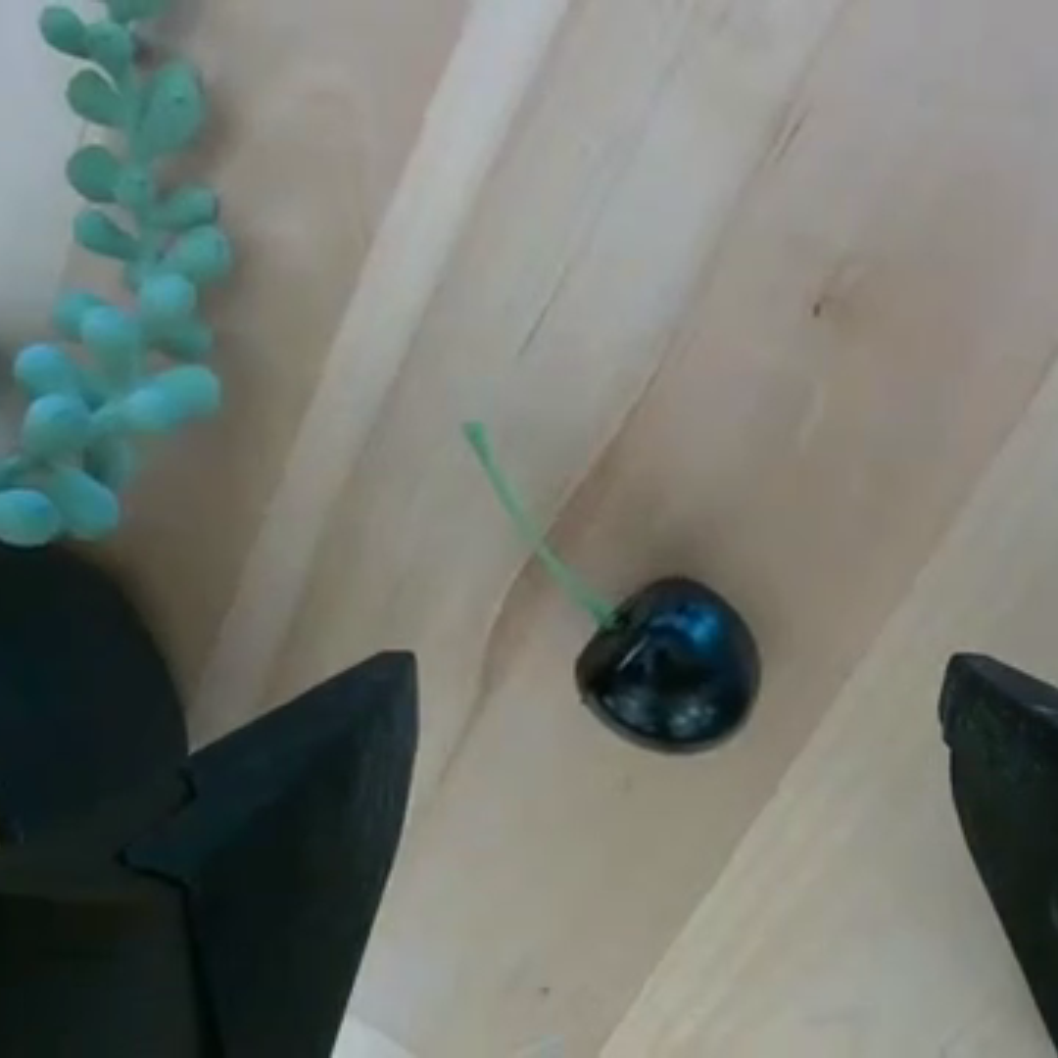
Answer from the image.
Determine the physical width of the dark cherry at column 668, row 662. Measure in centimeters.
Approximately 2.3cm
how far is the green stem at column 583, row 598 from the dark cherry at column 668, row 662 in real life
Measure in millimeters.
Approximately 21mm
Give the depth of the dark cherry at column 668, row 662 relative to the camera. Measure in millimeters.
Approximately 127mm
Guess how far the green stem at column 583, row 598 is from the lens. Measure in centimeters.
Approximately 14.3cm
